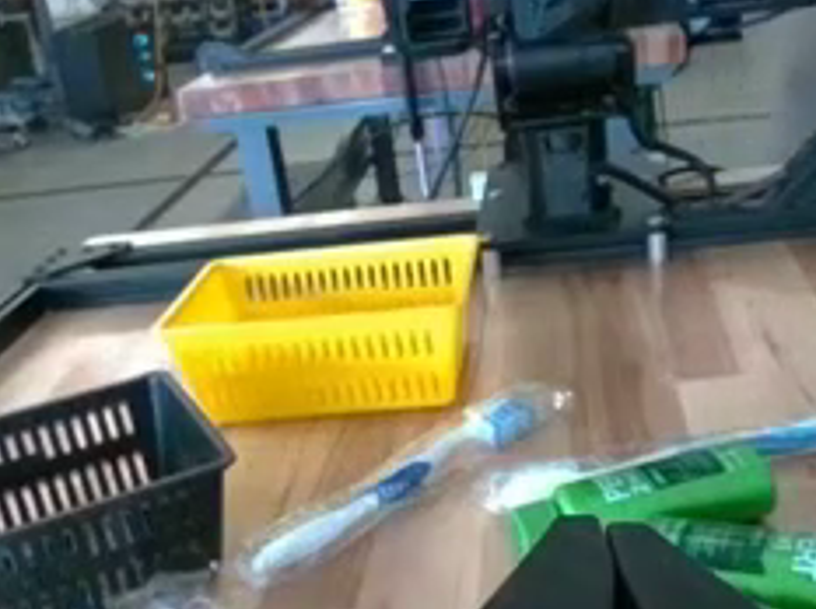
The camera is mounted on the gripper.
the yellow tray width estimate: 0.15 metres
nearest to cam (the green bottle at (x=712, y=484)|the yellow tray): the green bottle
